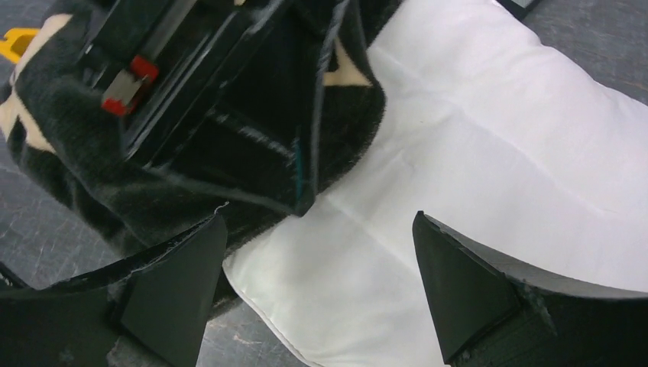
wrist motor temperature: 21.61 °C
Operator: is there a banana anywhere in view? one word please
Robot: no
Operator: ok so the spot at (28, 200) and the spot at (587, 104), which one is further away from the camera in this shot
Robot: spot at (28, 200)
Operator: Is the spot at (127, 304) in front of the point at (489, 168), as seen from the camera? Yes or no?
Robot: yes
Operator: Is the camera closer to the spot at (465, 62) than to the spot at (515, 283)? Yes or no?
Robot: no
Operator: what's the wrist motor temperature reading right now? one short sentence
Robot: the wrist motor is reading 21.61 °c.
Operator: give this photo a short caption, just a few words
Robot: white cloth beside dark patterned fabric
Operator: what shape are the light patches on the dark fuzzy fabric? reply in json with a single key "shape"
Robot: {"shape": "star-like"}
